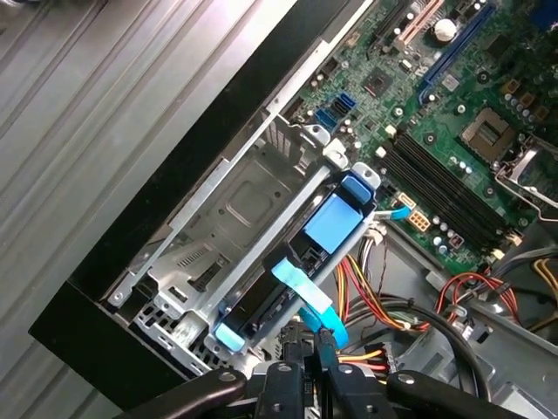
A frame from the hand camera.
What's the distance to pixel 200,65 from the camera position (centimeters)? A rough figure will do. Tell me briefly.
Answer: From the lens, pixel 200,65 is about 34 cm away.
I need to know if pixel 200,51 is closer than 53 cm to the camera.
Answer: yes
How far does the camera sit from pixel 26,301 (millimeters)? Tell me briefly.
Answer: The z-distance from the camera to pixel 26,301 is 354 mm.
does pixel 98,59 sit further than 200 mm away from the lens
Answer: yes
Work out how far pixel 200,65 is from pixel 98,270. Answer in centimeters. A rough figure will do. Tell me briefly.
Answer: As the crow flies, pixel 200,65 to pixel 98,270 is 24 cm.
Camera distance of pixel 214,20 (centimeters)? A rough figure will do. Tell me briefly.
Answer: From where the picture was taken, pixel 214,20 is about 34 cm away.
